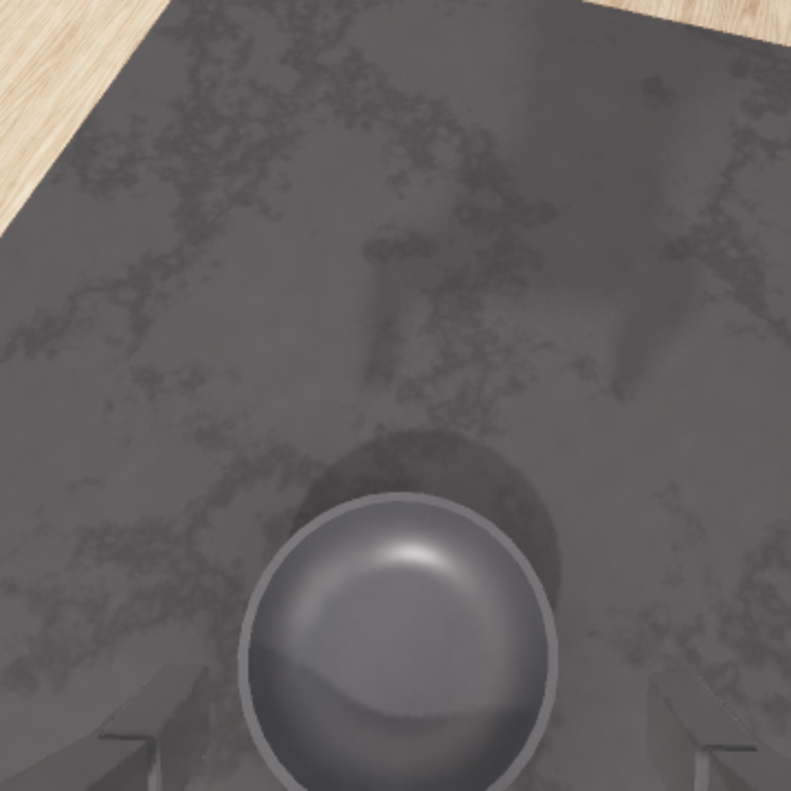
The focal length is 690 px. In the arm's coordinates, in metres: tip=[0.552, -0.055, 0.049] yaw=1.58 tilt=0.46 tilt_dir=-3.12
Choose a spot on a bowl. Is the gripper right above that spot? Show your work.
Bowl: pixel (398, 651)
Going straight down, the gripper lands at: (428, 705)
Gap right in the image ≈ -0.010 m
Gap up in the image ≈ 0.016 m
Image right, in the arm's axes = (cos(yaw), sin(yaw)) = (cos(1.58), sin(1.58)) = (-0.009, 1.000)
Image up, in the arm's axes = (-sin(yaw), cos(yaw)) = (-1.000, -0.009)
Move = gap right × image right + gap up × image up = -0.010 × (-0.009, 1.000) + 0.016 × (-1.000, -0.009) = (-0.016, -0.010) m
New position = tip + move = (0.552, -0.055) + (-0.016, -0.010) = (0.536, -0.065) m
Distance to move = √((-0.016)² + (-0.010)²) = 0.019 m
Lined up (within 0.02 m)? 0.019 < 0.02, so yes
